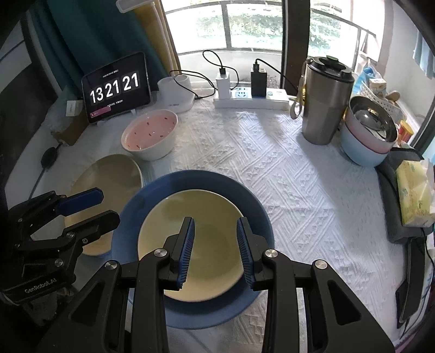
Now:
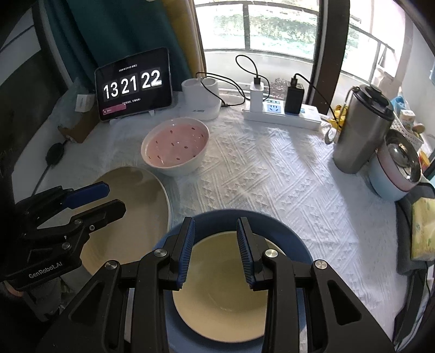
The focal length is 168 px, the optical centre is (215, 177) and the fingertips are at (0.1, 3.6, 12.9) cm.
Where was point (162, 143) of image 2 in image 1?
[140, 134]
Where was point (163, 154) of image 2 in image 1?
[141, 143]
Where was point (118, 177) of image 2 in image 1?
[102, 167]
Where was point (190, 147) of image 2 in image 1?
[165, 135]
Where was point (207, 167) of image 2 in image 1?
[179, 150]
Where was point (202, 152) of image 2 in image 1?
[171, 135]
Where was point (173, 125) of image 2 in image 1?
[148, 117]
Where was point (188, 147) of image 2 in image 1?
[163, 135]
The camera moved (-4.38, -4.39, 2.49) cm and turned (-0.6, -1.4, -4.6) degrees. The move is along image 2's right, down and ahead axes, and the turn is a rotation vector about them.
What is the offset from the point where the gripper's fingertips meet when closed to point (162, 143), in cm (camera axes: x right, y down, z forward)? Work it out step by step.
In image 1: (140, 134)
Lens distortion: too large to triangulate
Depth ~ 31.0 cm
Right of the camera ~ -10.3 cm
Down from the camera ~ -6.6 cm
Offset = (right, down, depth) - fingertips = (-10.3, -6.6, 31.0) - (0.1, 3.6, 12.9) = (-10.4, -10.2, 18.1) cm
Between the fingers? no
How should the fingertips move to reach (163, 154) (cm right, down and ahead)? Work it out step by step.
In image 1: (141, 143)
Lens distortion: too large to triangulate
Depth ~ 31.1 cm
Right of the camera ~ -10.1 cm
Down from the camera ~ -4.4 cm
Offset = (right, down, depth) - fingertips = (-10.1, -4.4, 31.1) - (0.1, 3.6, 12.9) = (-10.2, -8.0, 18.2) cm
Between the fingers? no
